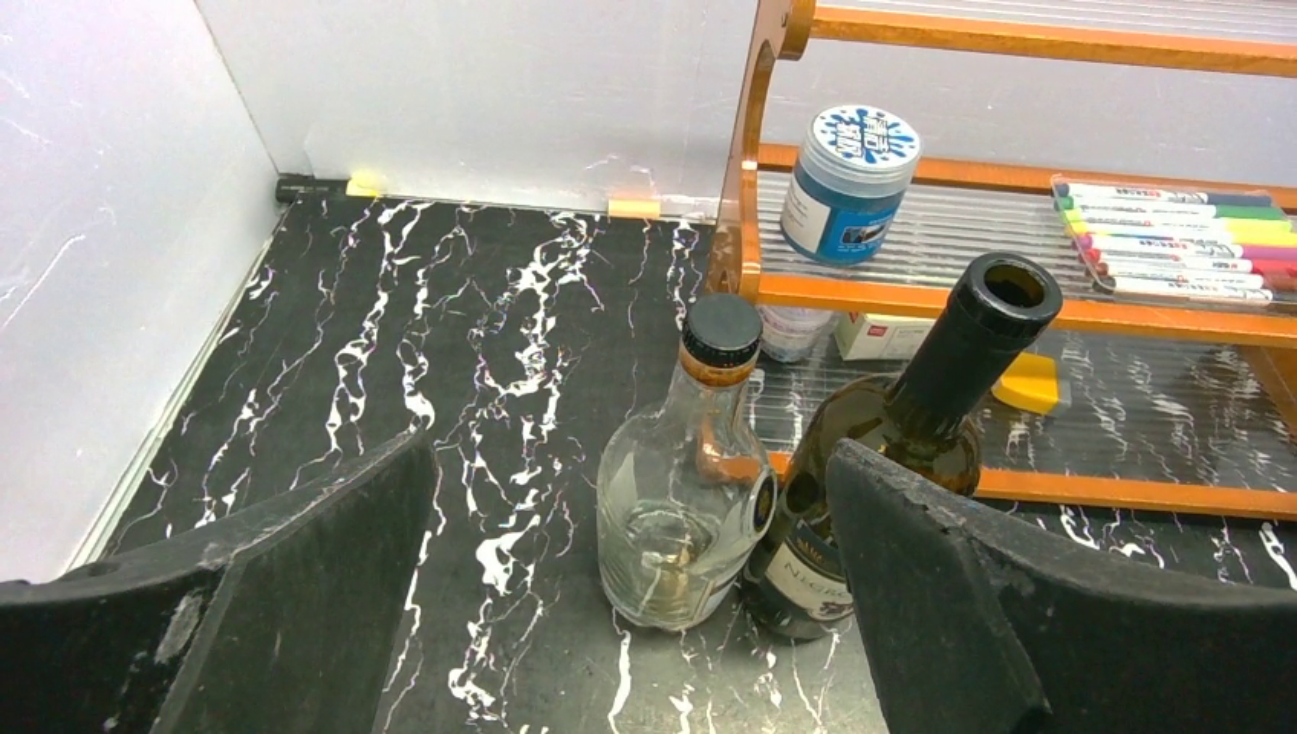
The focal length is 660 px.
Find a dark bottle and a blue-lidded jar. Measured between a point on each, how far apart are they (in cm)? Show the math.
Dark bottle: pixel (903, 416), depth ~ 25.3 cm
Blue-lidded jar: pixel (857, 159), depth ~ 34.6 cm
Offset in the image plane ~ 13.0 cm
Depth offset = 34.6 - 25.3 = 9.3 cm
Straight-line distance = sqrt(offset in the image plane**2 + depth offset**2) = sqrt(13.0**2 + 9.3**2) = 16.0 cm
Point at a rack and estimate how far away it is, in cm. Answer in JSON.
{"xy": [979, 202], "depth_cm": 44.3}
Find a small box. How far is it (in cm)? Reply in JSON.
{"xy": [875, 337], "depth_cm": 49.8}
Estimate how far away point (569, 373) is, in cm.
52.8
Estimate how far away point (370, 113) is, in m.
0.601
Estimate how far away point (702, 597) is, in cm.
36.1
